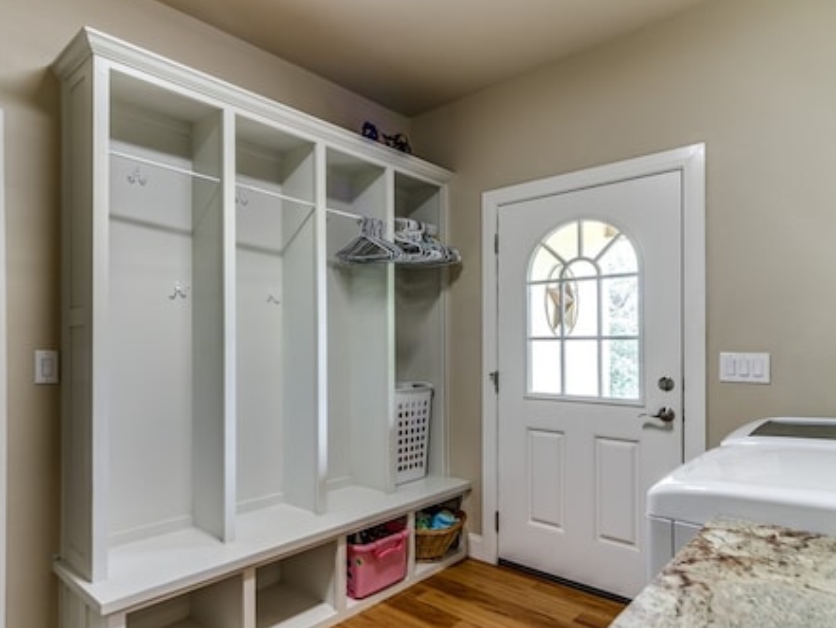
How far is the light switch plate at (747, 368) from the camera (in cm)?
215.2
